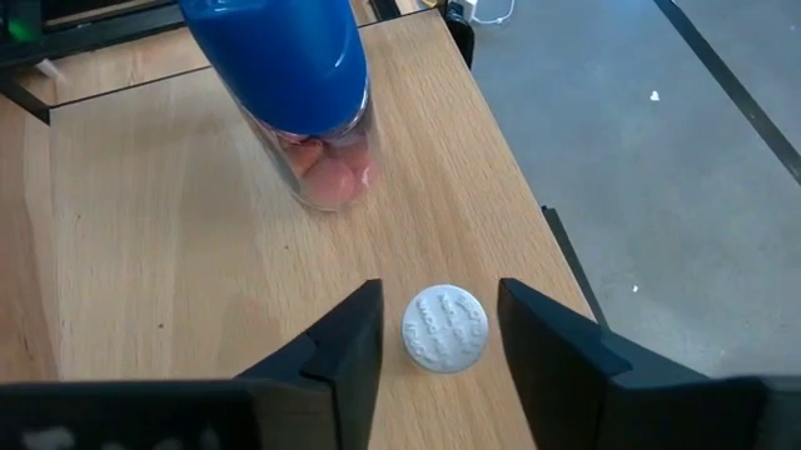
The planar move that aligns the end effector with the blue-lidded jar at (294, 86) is 4cm left and 5cm up.
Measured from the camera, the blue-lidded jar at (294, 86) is 10cm away.
